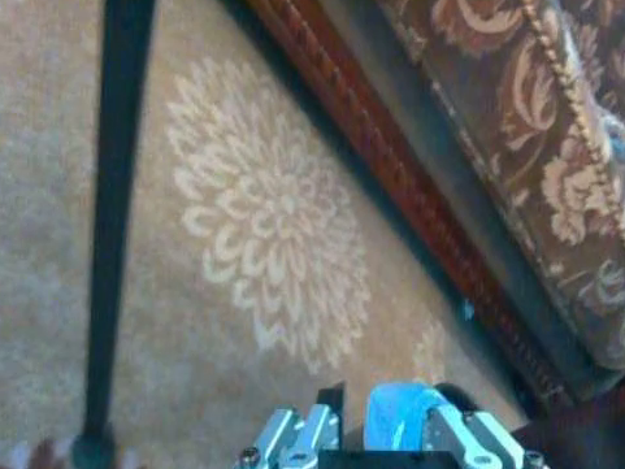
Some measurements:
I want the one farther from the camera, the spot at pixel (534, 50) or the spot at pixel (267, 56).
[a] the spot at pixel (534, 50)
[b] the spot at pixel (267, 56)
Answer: b
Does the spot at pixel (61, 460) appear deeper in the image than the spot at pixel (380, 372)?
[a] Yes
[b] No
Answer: b
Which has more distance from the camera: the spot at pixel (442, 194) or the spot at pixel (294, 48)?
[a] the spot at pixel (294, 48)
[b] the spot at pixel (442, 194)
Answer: b
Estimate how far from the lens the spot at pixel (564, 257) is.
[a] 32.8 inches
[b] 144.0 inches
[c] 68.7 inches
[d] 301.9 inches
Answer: a
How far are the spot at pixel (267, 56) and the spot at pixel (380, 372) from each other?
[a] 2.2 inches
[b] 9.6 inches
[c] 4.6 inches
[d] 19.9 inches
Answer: d
